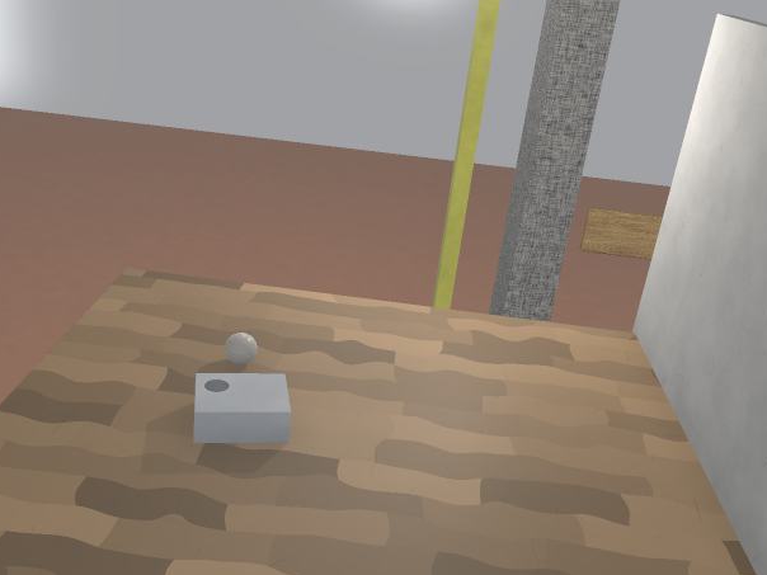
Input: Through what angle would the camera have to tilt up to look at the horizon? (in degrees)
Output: 23
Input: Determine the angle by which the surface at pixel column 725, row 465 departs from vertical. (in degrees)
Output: 0
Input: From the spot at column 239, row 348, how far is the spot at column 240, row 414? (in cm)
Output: 15.6
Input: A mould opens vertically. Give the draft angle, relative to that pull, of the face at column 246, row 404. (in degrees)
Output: 90
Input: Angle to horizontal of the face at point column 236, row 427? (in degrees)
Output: 90
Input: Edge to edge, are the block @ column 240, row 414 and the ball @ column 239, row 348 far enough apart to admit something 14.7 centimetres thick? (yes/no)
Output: no
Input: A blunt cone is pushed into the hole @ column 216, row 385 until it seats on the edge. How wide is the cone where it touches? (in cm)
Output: 2.7
